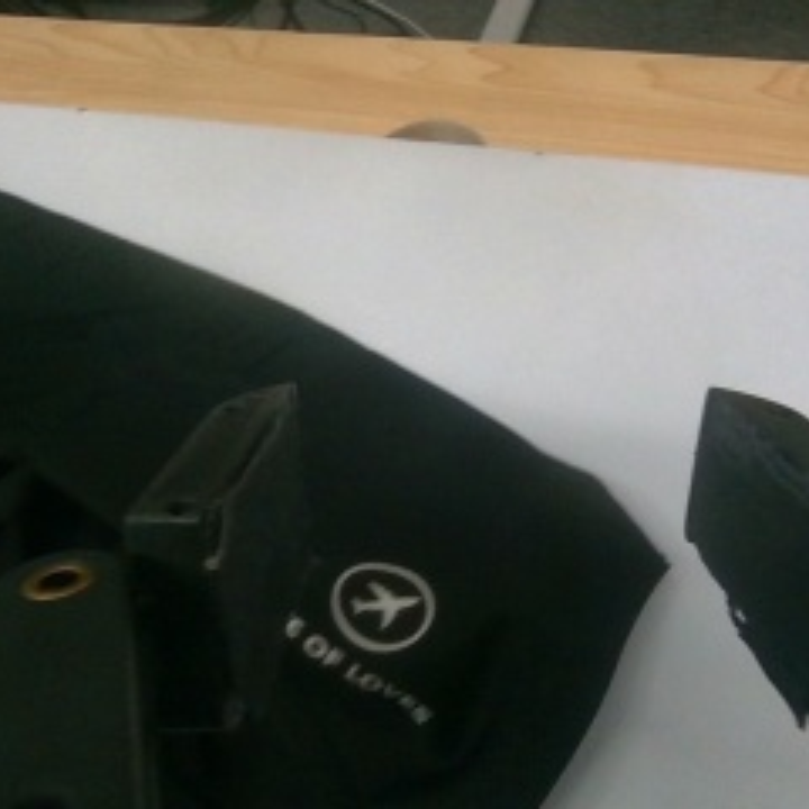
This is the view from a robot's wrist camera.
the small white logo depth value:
17 centimetres
